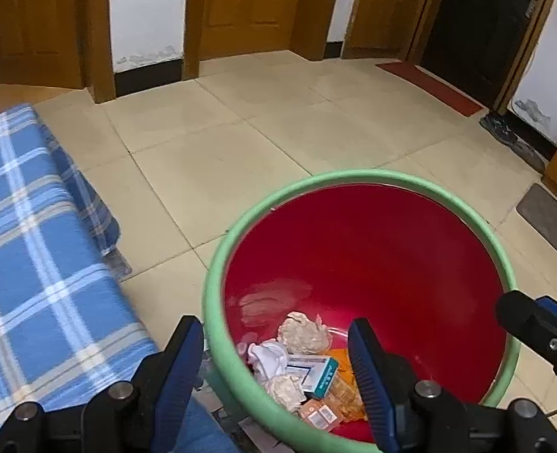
Estimate the camera's range to pixel (307, 152).
A) 252 cm B) 129 cm
=> B) 129 cm
What's the straight distance from pixel (115, 372) over to pixel (401, 28)?
A) 133 cm B) 284 cm C) 29 cm D) 62 cm
=> B) 284 cm
Distance of pixel (115, 372) from the lens?
A) 15 cm B) 32 cm
=> A) 15 cm
